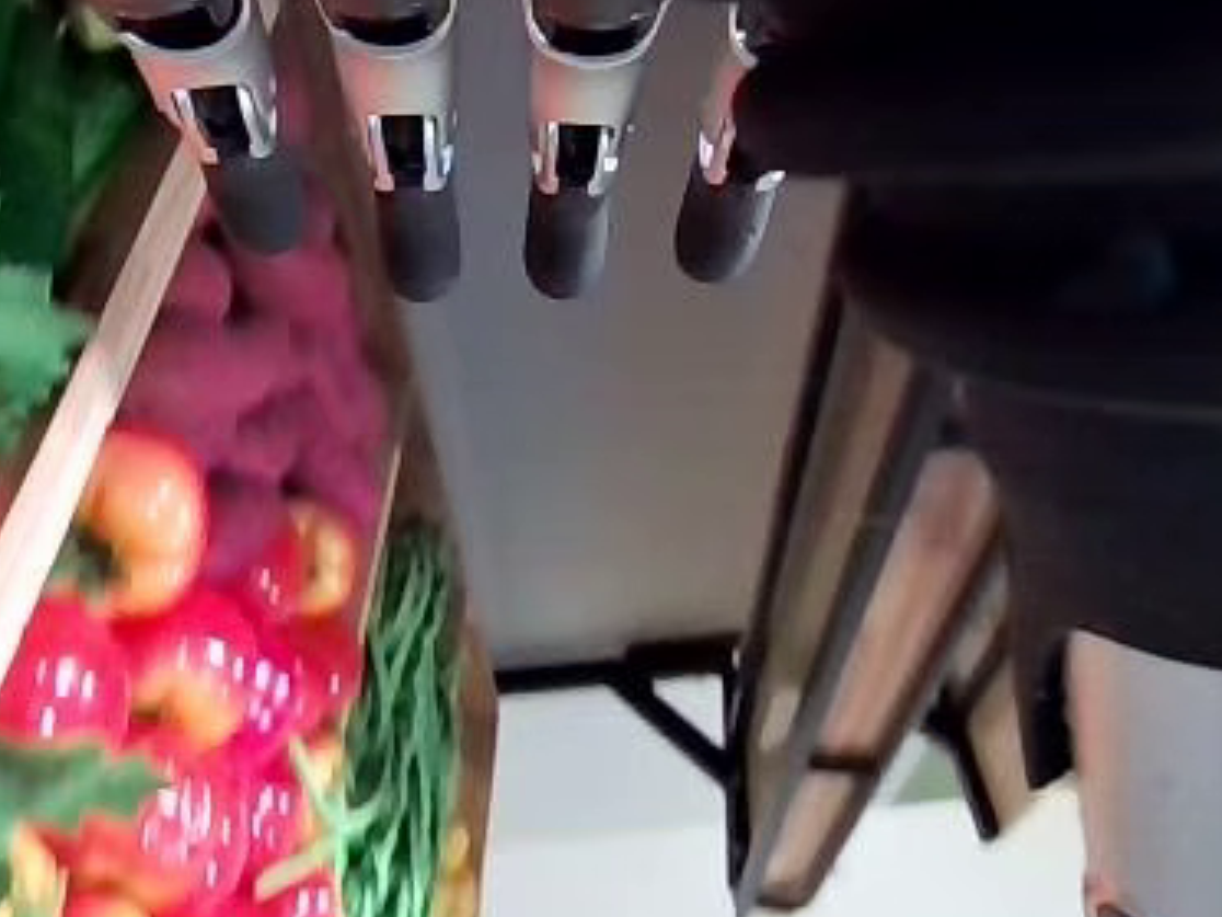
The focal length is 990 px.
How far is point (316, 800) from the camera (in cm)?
51.2
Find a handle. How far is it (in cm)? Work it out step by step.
Pixel: (566, 225)
Edges: (527, 238), (605, 248)
Size in the image = sqrt((605 - 527)^2 + (248 - 238)^2) = 79 px
Real size: about 1.5 cm
Depth = focal length * real size / size in the image = 990 * 1.5 / 79 = 18.8 cm
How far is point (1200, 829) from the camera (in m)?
0.097
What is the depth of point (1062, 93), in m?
0.052
